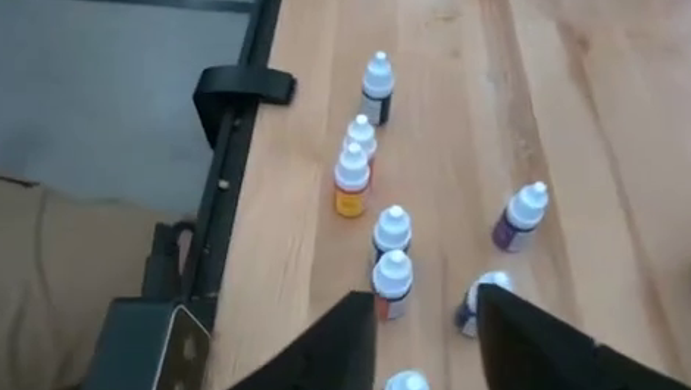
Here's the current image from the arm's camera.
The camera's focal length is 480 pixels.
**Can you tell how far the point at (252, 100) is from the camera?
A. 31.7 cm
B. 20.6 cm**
A. 31.7 cm

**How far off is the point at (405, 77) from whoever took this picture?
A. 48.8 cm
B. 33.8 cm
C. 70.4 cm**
B. 33.8 cm

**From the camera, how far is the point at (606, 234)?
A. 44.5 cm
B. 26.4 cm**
B. 26.4 cm

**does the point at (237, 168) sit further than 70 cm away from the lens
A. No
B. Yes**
A. No

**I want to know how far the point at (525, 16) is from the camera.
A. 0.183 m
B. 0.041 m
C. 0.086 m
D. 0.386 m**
D. 0.386 m

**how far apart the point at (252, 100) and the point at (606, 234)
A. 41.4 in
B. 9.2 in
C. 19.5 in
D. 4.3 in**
B. 9.2 in

